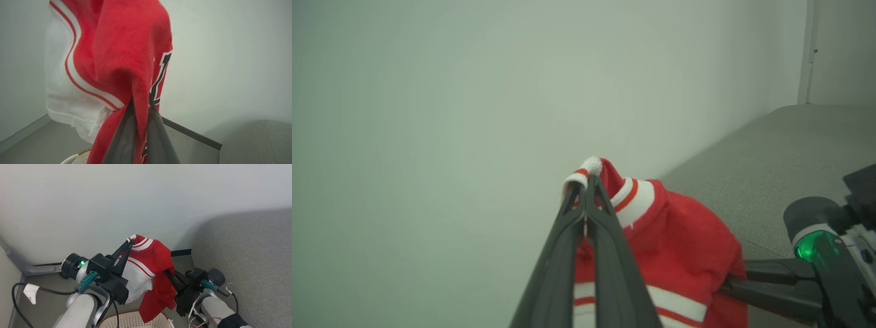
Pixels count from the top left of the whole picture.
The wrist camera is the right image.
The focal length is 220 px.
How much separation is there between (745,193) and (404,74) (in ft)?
2.340

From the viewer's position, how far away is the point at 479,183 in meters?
0.448

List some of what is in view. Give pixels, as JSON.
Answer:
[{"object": "clothing", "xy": [679, 246]}]

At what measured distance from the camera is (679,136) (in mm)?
794

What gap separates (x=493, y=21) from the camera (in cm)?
37.9

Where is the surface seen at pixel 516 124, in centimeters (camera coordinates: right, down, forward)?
(-15.0, -10.3, 46.0)

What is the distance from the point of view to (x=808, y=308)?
13.4 cm

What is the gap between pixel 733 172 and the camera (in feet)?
2.002

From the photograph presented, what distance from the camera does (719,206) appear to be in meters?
0.500

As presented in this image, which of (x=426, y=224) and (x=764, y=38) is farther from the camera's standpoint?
(x=764, y=38)

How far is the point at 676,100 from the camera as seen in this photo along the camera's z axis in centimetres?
73.2

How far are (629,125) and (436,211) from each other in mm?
518

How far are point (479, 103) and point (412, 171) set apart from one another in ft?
0.547

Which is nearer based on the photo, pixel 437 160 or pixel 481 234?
pixel 437 160

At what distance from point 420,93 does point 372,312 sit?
1.364 feet

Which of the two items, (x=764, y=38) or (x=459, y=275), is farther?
(x=764, y=38)

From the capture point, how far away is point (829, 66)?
0.843 meters

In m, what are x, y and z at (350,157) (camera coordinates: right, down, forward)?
(-0.368, -0.026, 0.319)
